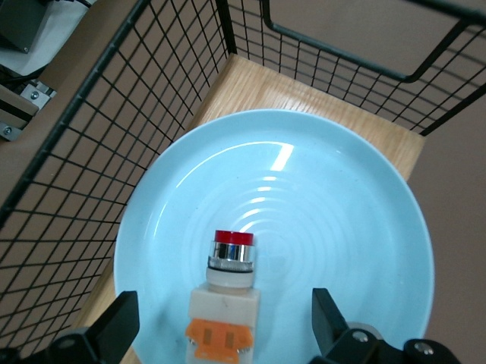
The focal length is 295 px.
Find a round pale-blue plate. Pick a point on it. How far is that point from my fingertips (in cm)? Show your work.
Where the fingertips would meet: pixel (227, 296), depth ~ 16.4 cm
Round pale-blue plate: pixel (341, 212), depth ~ 18.2 cm
Forward = object depth - fingertip depth = 18.2 - 16.4 = 1.8 cm
Right of the fingertips ~ 7.0 cm
Down from the fingertips ~ -4.5 cm
Straight-line distance = sqrt(forward**2 + right**2 + down**2) = sqrt(1.8**2 + 7.0**2 + (-4.5)**2) = 8.5 cm
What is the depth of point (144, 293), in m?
0.178
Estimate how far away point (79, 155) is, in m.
0.390
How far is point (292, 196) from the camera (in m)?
0.188
